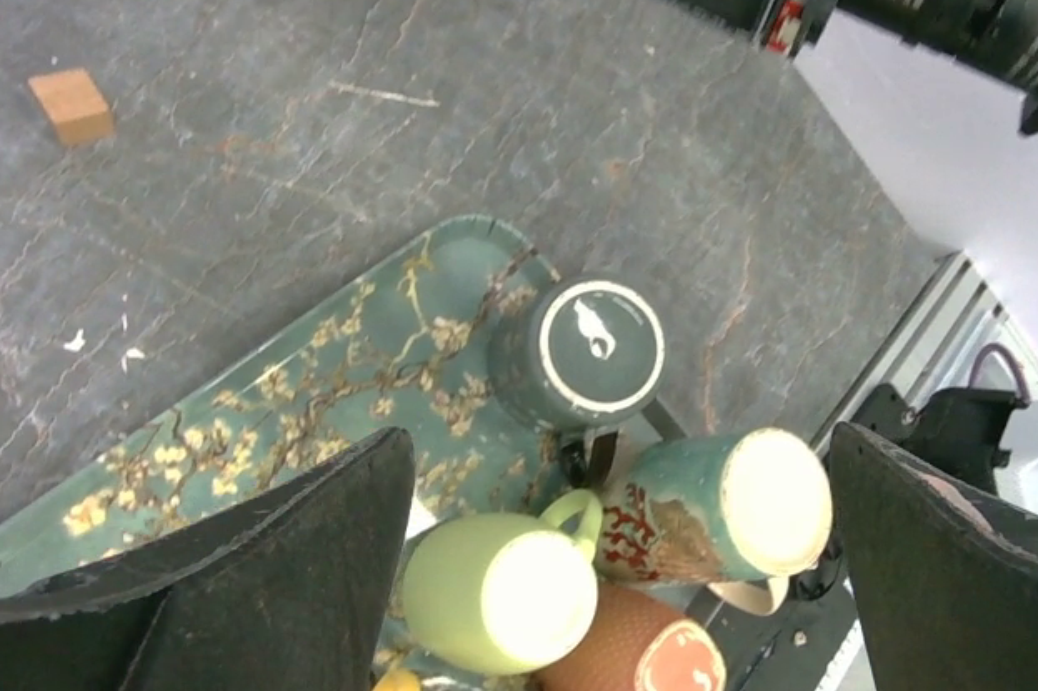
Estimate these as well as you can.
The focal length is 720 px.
Question: Scanning the image left to right, which of the teal coral-print mug @ (717, 505) or the green mug @ (500, 576) would the arm reach last?
Answer: The teal coral-print mug.

Question: If the teal coral-print mug @ (717, 505) is struck on the side facing toward the green mug @ (500, 576), which way does it get knocked from the camera's view, left or right?
Answer: Right.

